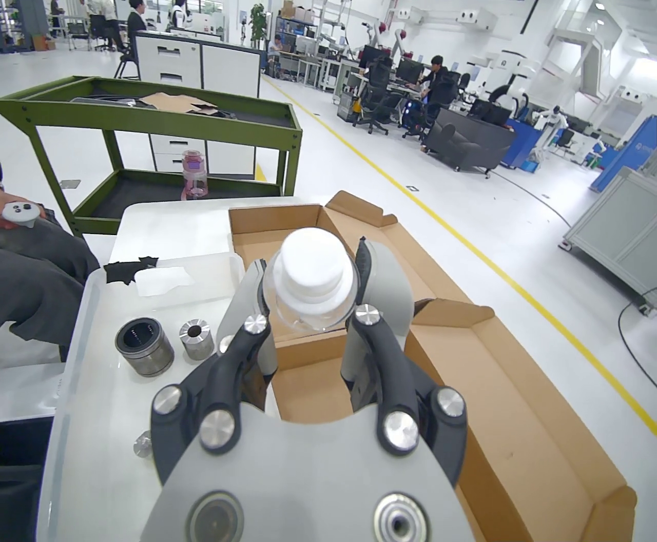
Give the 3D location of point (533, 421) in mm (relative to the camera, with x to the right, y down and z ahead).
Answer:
(338, 254, 356)

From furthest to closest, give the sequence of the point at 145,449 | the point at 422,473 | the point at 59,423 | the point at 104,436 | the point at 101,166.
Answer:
the point at 101,166, the point at 104,436, the point at 145,449, the point at 59,423, the point at 422,473

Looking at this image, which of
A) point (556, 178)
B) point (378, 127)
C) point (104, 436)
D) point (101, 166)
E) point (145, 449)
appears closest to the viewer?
point (145, 449)

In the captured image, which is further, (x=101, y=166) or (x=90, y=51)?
(x=90, y=51)

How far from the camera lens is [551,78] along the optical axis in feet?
15.808

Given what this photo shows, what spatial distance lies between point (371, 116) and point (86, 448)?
15.553ft

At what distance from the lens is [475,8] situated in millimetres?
4701

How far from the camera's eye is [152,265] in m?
0.345

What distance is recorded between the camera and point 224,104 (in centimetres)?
86.0

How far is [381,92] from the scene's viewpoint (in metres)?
3.751

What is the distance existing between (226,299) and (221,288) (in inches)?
1.08

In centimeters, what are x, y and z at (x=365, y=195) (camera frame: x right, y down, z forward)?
(39.8, -57.6, 217.6)

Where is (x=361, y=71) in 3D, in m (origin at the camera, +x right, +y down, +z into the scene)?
(0.700, -3.218, 4.032)

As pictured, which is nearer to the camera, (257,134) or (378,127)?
(257,134)

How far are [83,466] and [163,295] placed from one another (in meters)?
0.226

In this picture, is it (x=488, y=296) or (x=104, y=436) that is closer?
(x=104, y=436)

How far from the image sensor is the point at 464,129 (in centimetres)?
309.4

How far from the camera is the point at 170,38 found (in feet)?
4.524

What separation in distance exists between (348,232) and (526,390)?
44.1 cm

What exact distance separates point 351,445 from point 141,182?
1239 millimetres

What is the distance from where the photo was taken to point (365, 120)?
4.085 meters

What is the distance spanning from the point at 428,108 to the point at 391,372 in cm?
486.0

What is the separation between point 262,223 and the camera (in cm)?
56.8
